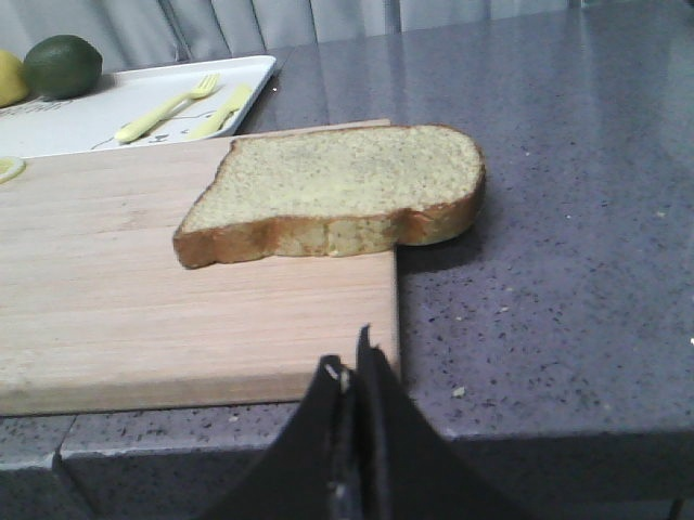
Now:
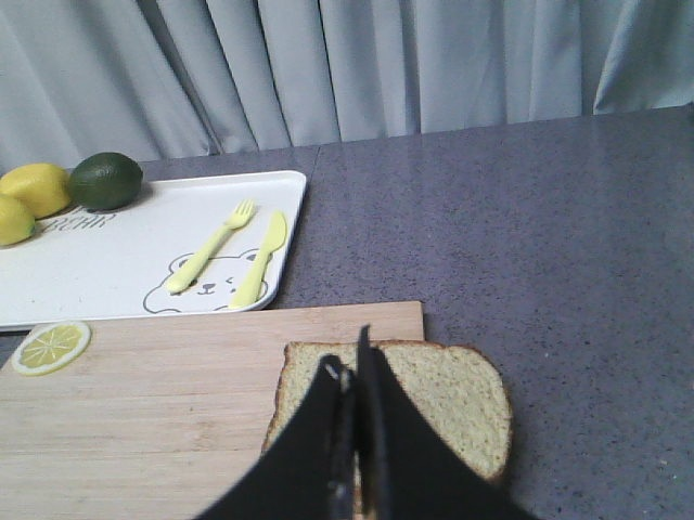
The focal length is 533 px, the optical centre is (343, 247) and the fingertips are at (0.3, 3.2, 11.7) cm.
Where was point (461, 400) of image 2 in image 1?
[426, 157]
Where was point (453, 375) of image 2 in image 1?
[419, 143]
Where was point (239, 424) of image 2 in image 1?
[175, 209]
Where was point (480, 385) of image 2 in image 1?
[449, 147]
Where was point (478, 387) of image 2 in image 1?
[446, 148]
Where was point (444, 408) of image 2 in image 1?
[405, 163]
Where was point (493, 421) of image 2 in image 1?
[462, 168]
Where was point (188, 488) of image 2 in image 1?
[107, 255]
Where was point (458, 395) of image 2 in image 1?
[423, 154]
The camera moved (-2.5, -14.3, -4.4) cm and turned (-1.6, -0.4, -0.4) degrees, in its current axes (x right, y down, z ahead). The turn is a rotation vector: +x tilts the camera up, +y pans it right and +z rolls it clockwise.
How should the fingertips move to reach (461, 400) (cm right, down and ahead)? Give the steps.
Match in image 1: (426, 157)
Lens distortion: small
With the camera's turn undone = (426, 157) rotated by (1.6, 0.4, 0.4) degrees = (431, 142)
Disparity in y = 142 - 400 = -258 px
Pixels from centre = 142 - 247 = -105 px
Depth = (focal length * move down - pixels from centre * move ahead) / disparity = (533 * (-14.3) - (-105) * (-4.4)) / (-258) = (-7621.9 - 462) / (-258) = -8083.9 / (-258) = 31.3 cm
Right of the camera = (x - centre x) * depth / focal length = (461 - 343) * 31.3 / 533 = 6.9 cm
Down from the camera = (y - centre y) * depth / focal length = (400 - 247) * 31.3 / 533 = 9.0 cm
Offset = (right, down, depth) - fingertips = (6.9, 9.0, 31.3) - (0.3, 3.2, 11.7) = (6.6, 5.8, 19.6) cm
Would the fingertips close on that exact spot? no
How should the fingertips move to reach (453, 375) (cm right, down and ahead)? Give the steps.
Match in image 1: (419, 143)
Lens distortion: small
With the camera's turn undone = (419, 143) rotated by (1.6, 0.4, 0.4) degrees = (424, 128)
Disparity in y = 128 - 375 = -247 px
Pixels from centre = 128 - 247 = -119 px
Depth = (focal length * move down - pixels from centre * move ahead) / disparity = (533 * (-14.3) - (-119) * (-4.4)) / (-247) = (-7621.9 - 523.6) / (-247) = -8145.5 / (-247) = 33.0 cm
Right of the camera = (x - centre x) * depth / focal length = (453 - 343) * 33.0 / 533 = 6.8 cm
Down from the camera = (y - centre y) * depth / focal length = (375 - 247) * 33.0 / 533 = 7.9 cm
Offset = (right, down, depth) - fingertips = (6.8, 7.9, 33.0) - (0.3, 3.2, 11.7) = (6.5, 4.7, 21.3) cm
Would the fingertips close on that exact spot? no
